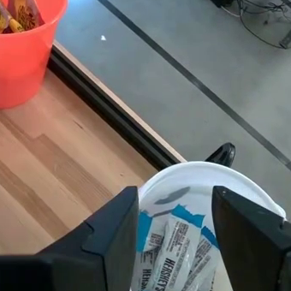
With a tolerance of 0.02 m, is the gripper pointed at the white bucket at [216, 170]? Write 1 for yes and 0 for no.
0
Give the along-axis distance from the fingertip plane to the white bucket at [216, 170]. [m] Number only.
0.117
